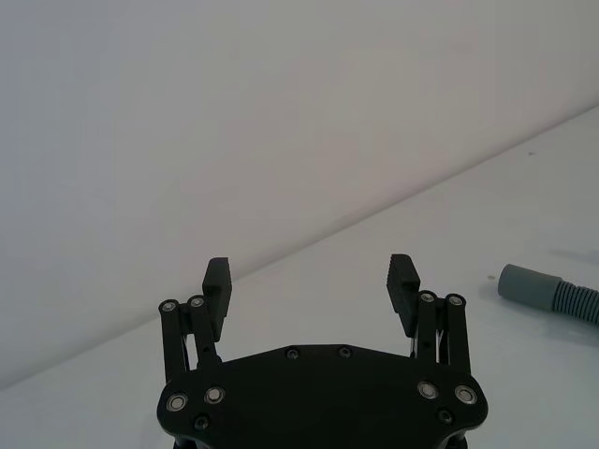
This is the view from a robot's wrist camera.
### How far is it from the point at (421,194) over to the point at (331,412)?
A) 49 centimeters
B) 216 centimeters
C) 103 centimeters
A)

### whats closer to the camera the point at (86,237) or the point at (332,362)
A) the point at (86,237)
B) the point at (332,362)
B)

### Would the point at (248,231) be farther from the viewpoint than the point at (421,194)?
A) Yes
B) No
B)

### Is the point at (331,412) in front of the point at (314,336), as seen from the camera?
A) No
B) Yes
B)

